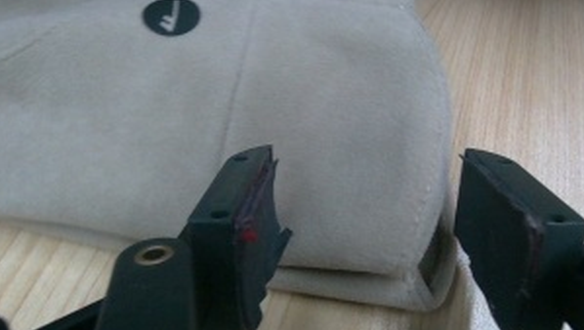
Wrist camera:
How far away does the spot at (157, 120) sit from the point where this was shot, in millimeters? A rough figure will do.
Around 121 millimeters.
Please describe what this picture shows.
The picture shows the two jaws of a gripper positioned over a soft, greyish-beige fabric item with a round emblem, which lies on a light wood-grain surface.
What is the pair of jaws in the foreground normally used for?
Grasping and holding objects.
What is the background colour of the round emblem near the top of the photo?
The round emblem has a very dark, nearly black background.
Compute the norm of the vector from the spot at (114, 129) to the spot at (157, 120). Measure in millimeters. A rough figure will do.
Close to 12 millimeters.
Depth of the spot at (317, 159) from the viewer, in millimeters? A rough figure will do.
105 millimeters or so.
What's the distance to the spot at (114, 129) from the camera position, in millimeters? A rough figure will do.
Roughly 121 millimeters from the viewpoint.
